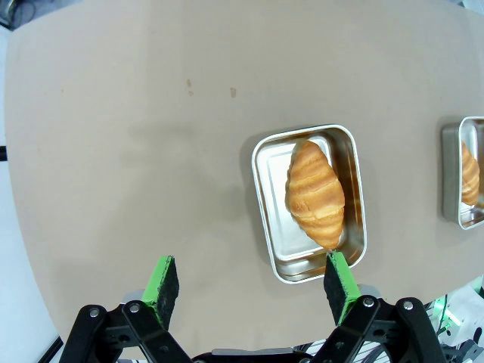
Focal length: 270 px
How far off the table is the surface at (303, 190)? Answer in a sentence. Its height is 1.5 inches.
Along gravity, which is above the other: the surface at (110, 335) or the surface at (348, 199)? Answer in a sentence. The surface at (110, 335) is higher.
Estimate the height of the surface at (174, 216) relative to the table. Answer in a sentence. Its height is 0.0 inches.
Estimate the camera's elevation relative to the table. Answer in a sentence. The camera is at 13.9 inches.
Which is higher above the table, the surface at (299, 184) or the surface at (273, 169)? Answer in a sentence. The surface at (299, 184) is higher.
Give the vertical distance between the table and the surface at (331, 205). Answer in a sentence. Its height is 1.9 inches.
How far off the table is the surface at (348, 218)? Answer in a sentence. It's 0.8 inches up.
